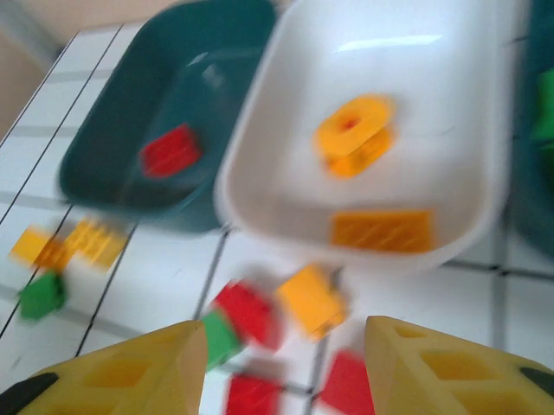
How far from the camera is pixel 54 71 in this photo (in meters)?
0.52

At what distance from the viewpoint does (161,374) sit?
0.06m

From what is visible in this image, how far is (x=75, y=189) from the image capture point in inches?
11.50

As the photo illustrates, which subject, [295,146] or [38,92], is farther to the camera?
[38,92]

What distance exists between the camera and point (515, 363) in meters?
0.06

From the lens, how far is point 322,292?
0.23m

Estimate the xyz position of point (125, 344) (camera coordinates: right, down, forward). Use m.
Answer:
(-0.034, 0.030, 0.075)

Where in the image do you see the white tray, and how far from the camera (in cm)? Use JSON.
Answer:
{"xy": [247, 173], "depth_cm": 24.9}

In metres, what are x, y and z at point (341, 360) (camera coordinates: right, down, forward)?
(0.036, 0.083, 0.189)

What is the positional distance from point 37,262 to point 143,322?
0.12m

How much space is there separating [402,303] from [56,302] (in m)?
0.29

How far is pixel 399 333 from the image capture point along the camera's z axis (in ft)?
0.26

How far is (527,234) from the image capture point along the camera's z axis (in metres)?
0.20

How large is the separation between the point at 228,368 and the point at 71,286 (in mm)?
182

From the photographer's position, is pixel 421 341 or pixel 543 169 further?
pixel 543 169

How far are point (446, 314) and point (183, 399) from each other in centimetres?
18.7

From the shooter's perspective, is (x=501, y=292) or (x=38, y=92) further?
(x=38, y=92)

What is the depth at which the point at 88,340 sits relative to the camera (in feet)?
0.94
